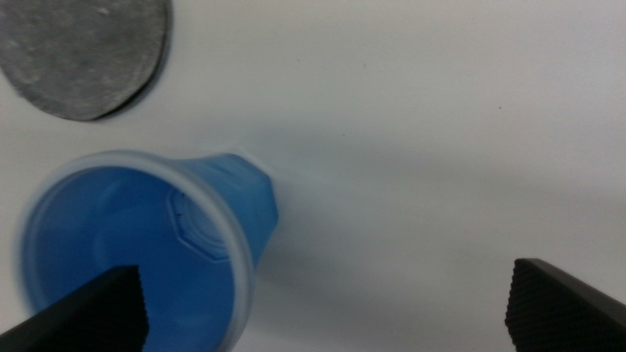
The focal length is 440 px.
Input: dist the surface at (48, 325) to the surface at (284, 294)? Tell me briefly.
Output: Around 12.8 cm.
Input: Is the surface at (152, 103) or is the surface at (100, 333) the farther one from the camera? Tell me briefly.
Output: Looks like the surface at (152, 103).
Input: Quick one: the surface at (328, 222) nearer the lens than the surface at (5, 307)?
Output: yep
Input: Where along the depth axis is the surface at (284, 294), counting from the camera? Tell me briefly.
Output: Approximately 20.1 cm.
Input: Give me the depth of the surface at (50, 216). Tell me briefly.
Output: 14.7 cm from the camera.
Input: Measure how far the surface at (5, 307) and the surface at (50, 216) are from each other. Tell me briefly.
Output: Best guess: 13.0 cm.
